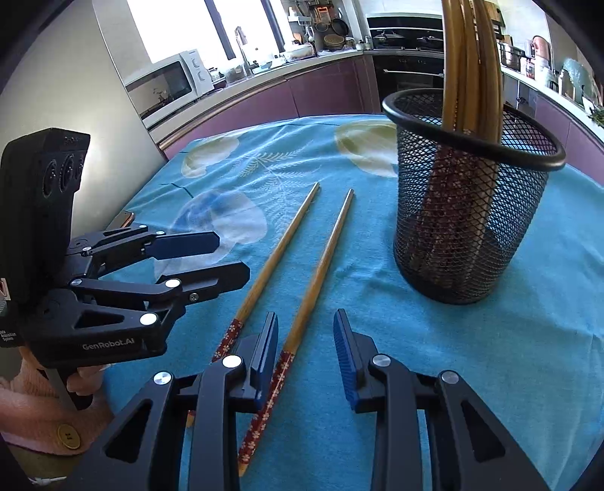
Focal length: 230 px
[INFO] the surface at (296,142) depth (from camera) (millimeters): 276
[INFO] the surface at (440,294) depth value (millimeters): 115
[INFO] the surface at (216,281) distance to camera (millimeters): 121
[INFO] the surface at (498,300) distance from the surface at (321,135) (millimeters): 268
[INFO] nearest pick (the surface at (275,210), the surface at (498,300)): surface at (498,300)
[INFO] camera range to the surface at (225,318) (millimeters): 149
